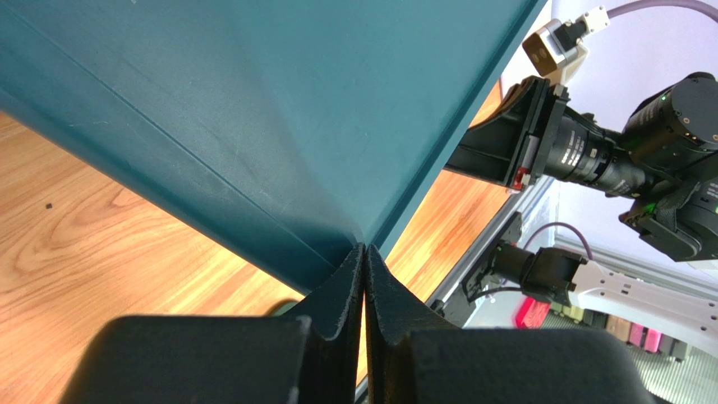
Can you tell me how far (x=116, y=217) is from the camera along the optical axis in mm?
225

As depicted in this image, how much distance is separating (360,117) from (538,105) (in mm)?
240

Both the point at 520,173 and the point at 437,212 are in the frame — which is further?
the point at 437,212

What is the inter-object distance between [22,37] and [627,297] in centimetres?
62.3

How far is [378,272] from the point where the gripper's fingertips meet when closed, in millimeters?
37

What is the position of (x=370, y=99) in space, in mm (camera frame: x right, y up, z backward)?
(2, 39, -134)

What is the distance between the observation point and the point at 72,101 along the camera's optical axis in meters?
0.075

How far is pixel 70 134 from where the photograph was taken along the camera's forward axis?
76 millimetres

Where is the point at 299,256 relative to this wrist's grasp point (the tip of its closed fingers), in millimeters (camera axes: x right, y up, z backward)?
(-22, 2, 24)

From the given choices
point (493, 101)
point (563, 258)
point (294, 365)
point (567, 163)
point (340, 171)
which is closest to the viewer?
point (294, 365)

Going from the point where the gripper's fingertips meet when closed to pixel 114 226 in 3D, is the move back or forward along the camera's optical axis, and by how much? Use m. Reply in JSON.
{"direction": "forward", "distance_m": 0.076}

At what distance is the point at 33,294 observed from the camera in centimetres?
20.7

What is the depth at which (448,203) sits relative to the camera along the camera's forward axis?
0.512m

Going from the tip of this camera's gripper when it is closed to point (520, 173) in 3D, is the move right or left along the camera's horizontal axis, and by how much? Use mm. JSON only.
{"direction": "right", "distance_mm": 140}

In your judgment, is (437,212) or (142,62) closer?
(142,62)

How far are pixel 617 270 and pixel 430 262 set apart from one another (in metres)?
0.575

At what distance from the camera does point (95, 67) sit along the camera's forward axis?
0.077 m

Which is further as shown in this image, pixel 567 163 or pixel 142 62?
pixel 567 163

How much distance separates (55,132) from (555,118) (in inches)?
12.96

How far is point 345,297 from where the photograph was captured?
92 millimetres

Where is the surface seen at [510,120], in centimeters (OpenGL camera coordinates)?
(13.1, 7.6, -32.5)

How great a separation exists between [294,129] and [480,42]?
11.0 centimetres

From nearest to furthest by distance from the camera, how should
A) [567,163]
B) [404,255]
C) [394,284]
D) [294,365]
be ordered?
[294,365] < [394,284] < [567,163] < [404,255]

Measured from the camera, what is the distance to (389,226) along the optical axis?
0.511 feet

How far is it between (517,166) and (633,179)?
0.106m

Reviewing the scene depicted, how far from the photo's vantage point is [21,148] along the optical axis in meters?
0.186

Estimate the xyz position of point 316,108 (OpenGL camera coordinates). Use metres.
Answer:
(-0.016, 0.032, -0.119)
